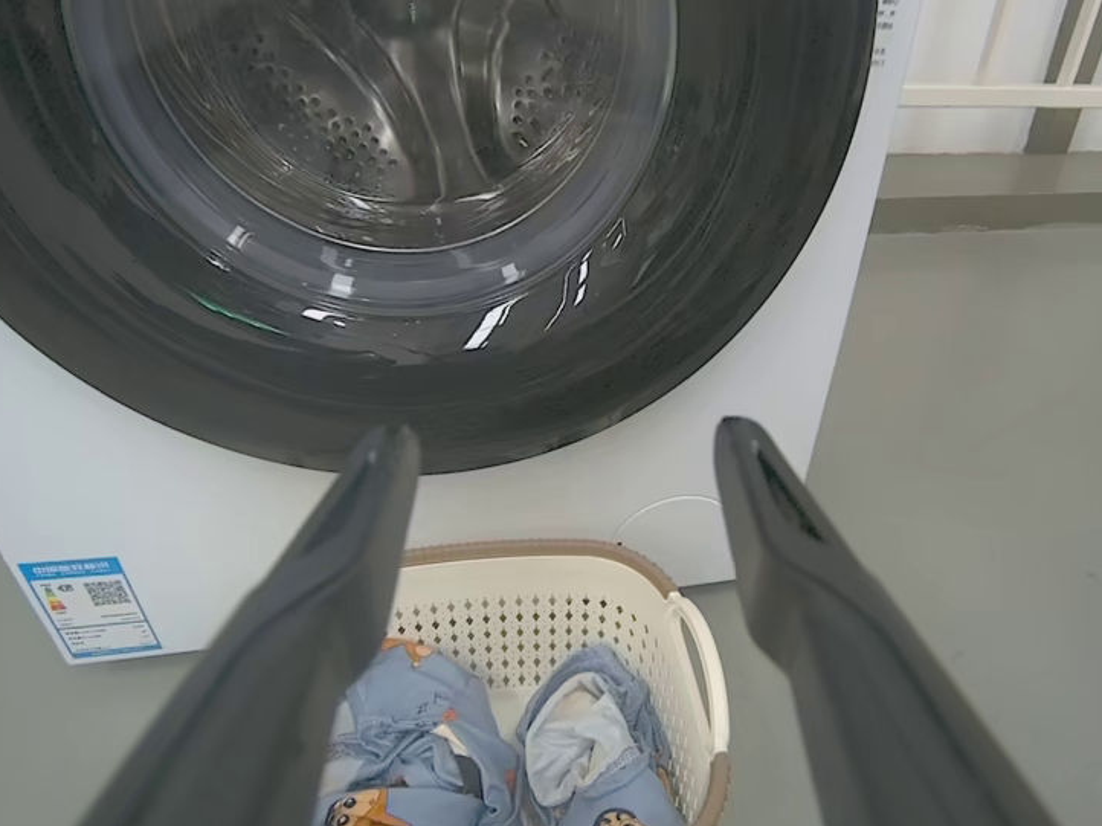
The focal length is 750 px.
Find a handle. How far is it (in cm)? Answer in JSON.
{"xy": [687, 614], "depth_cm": 46.4}
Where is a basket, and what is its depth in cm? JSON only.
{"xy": [510, 602], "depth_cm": 54.2}
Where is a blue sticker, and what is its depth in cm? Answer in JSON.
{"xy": [83, 591], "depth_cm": 51.6}
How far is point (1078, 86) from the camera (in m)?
1.484
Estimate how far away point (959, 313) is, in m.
1.126
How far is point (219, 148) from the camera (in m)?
0.424
